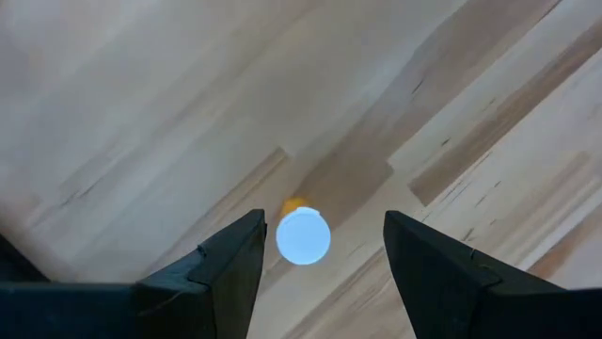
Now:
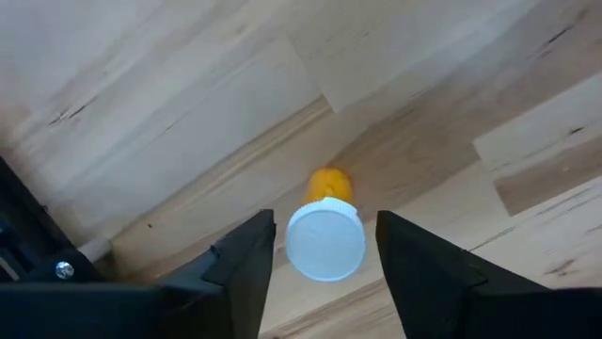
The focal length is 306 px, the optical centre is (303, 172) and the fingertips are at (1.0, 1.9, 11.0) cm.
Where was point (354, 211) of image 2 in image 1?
[319, 214]
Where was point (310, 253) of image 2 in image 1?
[294, 245]
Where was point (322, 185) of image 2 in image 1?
[293, 205]
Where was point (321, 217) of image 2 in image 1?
[298, 220]
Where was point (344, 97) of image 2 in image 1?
[295, 145]
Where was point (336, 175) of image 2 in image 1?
[300, 200]
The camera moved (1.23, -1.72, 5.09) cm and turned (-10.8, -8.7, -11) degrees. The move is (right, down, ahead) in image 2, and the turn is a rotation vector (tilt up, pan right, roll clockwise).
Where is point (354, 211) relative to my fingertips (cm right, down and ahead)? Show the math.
In image 1: (319, 214)
Lens distortion: small
With the camera's turn undone = (319, 214) rotated by (10.8, 8.7, 11) degrees = (363, 163)
Disparity in y = 163 − 211 = -48 px
Pixels from centre = 163 − 172 = -9 px
Depth = (focal length × move down − pixels from centre × move ahead) / disparity = (306 × (-1.72) − (-9) × 5.09) / (-48) = (-526.32 − (-45.81)) / (-48) = -480.51 / (-48) = 10.0 cm
Right of the camera = (x − centre x) × depth / focal length = (354 − 303) × 10.0 / 306 = 1.7 cm
Down from the camera = (y − centre y) × depth / focal length = (211 − 172) × 10.0 / 306 = 1.3 cm
From the fingertips = (right, down, depth) − fingertips = (1.7, 1.3, 10.0) − (1.0, 1.9, 11.0) = (0.7, -0.6, -1.0) cm
Between the fingers? yes
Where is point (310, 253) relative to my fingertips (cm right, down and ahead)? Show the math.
In image 1: (294, 245)
Lens distortion: small
With the camera's turn undone = (294, 245) rotated by (10.8, 8.7, 11) degrees = (332, 188)
Disparity in y = 188 − 253 = -65 px
Pixels from centre = 188 − 172 = 16 px
Depth = (focal length × move down − pixels from centre × move ahead) / disparity = (306 × (-1.72) − 16 × 5.09) / (-65) = (-526.32 − 81.44) / (-65) = -607.76 / (-65) = 9.4 cm
Right of the camera = (x − centre x) × depth / focal length = (310 − 303) × 9.4 / 306 = 0.2 cm
Down from the camera = (y − centre y) × depth / focal length = (253 − 172) × 9.4 / 306 = 2.5 cm
From the fingertips = (right, down, depth) − fingertips = (0.2, 2.5, 9.4) − (1.0, 1.9, 11.0) = (-0.8, 0.6, -1.6) cm
Between the fingers? yes
